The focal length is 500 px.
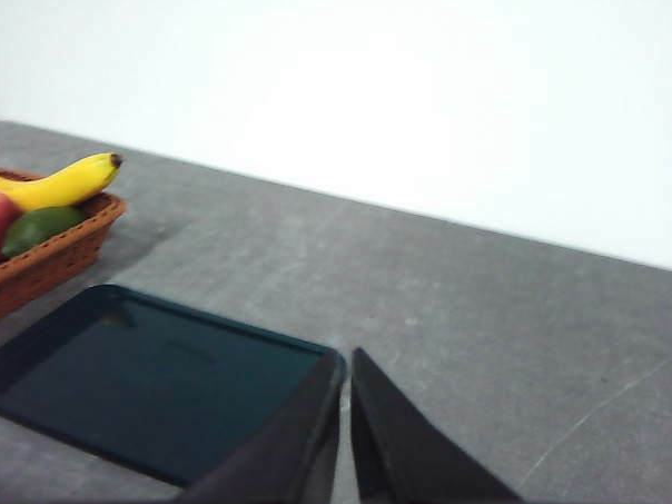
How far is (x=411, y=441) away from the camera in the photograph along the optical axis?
0.080m

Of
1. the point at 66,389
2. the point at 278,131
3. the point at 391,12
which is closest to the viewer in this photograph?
the point at 66,389

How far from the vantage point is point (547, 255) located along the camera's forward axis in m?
0.688

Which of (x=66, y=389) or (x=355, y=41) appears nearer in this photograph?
(x=66, y=389)

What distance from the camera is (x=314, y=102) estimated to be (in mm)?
733

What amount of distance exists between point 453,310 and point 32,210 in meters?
0.443

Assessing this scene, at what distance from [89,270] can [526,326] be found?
46.6 cm

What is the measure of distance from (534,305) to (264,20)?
52.3 cm

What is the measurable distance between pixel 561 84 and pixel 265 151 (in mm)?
431

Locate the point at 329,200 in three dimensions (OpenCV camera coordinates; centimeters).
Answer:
(-0.9, -7.9, 77.0)

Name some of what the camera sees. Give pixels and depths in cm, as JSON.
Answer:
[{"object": "dark tray", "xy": [146, 382], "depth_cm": 40.3}]

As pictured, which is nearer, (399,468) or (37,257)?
(399,468)

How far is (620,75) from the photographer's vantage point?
603mm

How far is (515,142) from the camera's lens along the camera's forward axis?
674 millimetres

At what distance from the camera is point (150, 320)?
1.538 ft

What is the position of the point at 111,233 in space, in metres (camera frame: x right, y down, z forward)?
(-0.270, -0.023, 0.610)

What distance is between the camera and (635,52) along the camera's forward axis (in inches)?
23.12

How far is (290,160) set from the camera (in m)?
0.785
